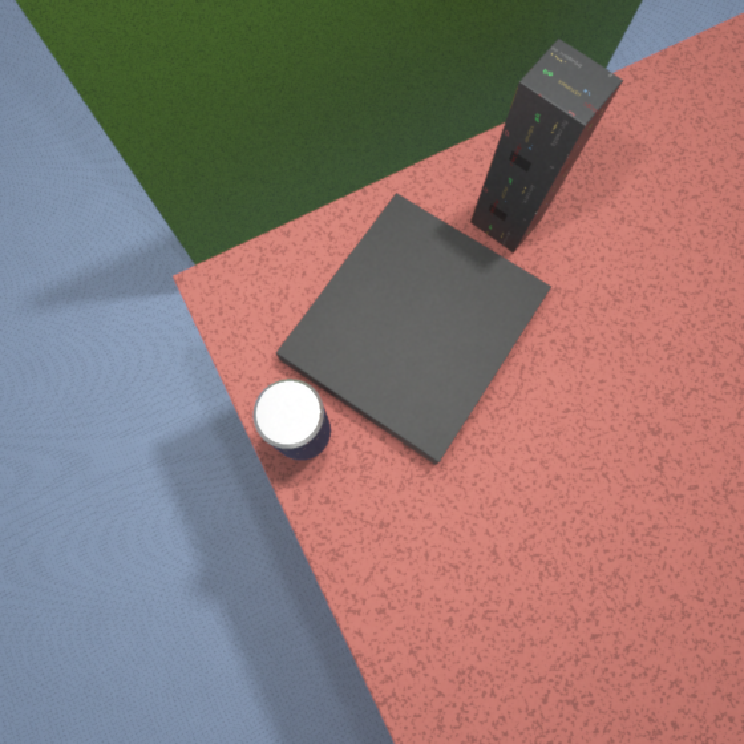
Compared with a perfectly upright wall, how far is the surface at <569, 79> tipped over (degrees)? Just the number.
90

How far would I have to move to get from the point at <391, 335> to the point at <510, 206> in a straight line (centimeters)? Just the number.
19.4

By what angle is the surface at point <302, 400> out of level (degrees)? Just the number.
0

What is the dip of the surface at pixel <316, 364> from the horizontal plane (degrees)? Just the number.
0

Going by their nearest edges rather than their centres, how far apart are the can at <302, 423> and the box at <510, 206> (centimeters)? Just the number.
29.9

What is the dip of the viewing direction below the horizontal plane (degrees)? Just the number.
76

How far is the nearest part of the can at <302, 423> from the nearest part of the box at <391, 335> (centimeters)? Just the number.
2.0

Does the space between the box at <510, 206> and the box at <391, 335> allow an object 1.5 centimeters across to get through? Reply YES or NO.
YES

